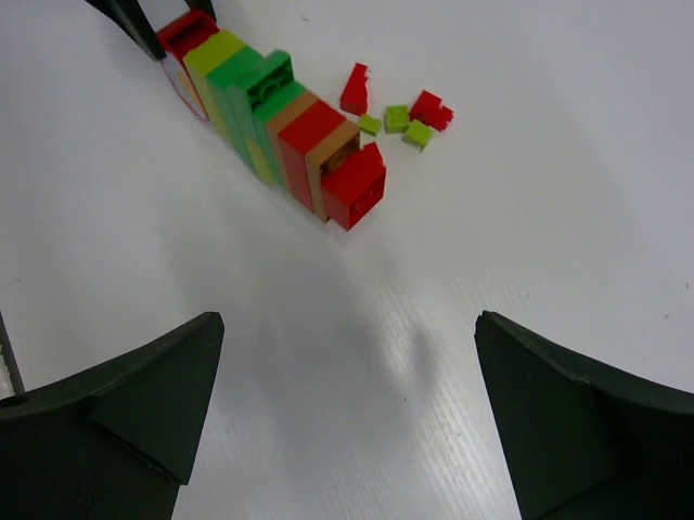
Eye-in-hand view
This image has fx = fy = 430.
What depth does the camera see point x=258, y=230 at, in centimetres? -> about 30.5 centimetres
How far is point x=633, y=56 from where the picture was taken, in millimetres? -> about 318 millimetres
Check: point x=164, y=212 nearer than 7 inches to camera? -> no
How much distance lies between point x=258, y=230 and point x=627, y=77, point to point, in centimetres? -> about 29.7 centimetres
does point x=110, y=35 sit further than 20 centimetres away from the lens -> yes
